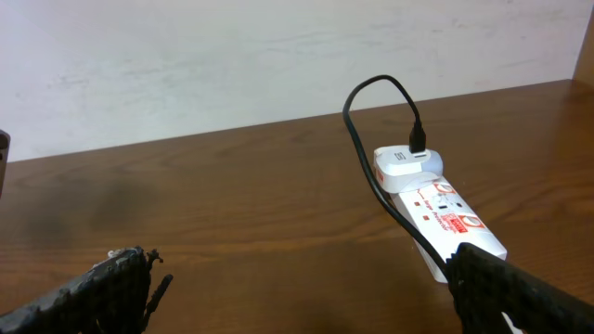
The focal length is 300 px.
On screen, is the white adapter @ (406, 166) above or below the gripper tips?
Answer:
above
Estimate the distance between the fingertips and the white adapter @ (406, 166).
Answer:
approx. 0.264 m
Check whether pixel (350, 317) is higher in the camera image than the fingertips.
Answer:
no
